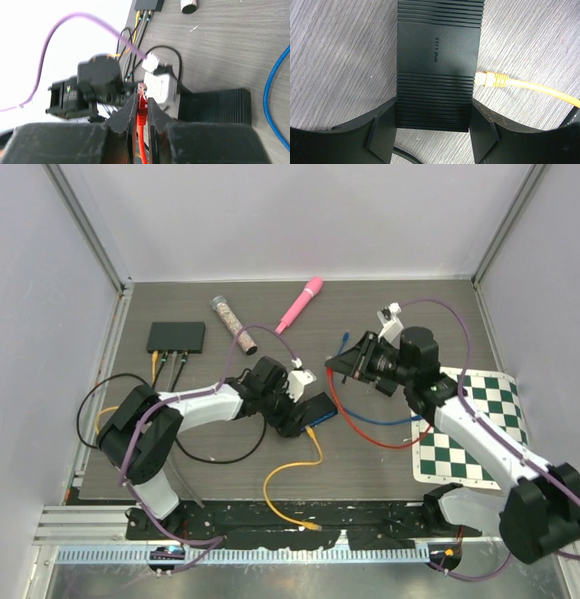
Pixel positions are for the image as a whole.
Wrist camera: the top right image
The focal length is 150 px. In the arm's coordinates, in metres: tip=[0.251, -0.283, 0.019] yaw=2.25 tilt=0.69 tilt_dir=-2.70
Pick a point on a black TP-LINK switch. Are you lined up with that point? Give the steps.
Black TP-LINK switch: at (437, 65)
Where the gripper would land if it went straight down: (431, 100)
Gap right in the image ~ 0.000 m
Gap up in the image ~ 0.038 m
Image right, in the arm's axes = (cos(yaw), sin(yaw)) = (cos(2.25), sin(2.25)) = (-0.628, 0.778)
Image up, in the arm's axes = (-sin(yaw), cos(yaw)) = (-0.778, -0.628)
Move = gap right * image right + gap up * image up = 0.000 * (-0.628, 0.778) + 0.038 * (-0.778, -0.628) = (-0.030, -0.024) m
Goal = tip + move = (0.251, -0.283) + (-0.030, -0.024) = (0.221, -0.307) m
Distance to move = sqrt((-0.030)**2 + (-0.024)**2) = 0.038 m
Lined up (within 0.02 m)? 0.038 >= 0.02, so no
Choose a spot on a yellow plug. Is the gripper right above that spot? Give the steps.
Yellow plug: at (489, 79)
Where the gripper would land if it went straight down: (431, 100)
Gap right in the image ~ 0.048 m
Gap up in the image ~ 0.024 m
Image right, in the arm's axes = (cos(yaw), sin(yaw)) = (cos(2.25), sin(2.25)) = (-0.628, 0.778)
Image up, in the arm's axes = (-sin(yaw), cos(yaw)) = (-0.778, -0.628)
Move = gap right * image right + gap up * image up = 0.048 * (-0.628, 0.778) + 0.024 * (-0.778, -0.628) = (-0.049, 0.022) m
Goal = tip + move = (0.251, -0.283) + (-0.049, 0.022) = (0.202, -0.261) m
Distance to move = sqrt((-0.049)**2 + 0.022**2) = 0.054 m
Lined up (within 0.02 m)? 0.054 >= 0.02, so no
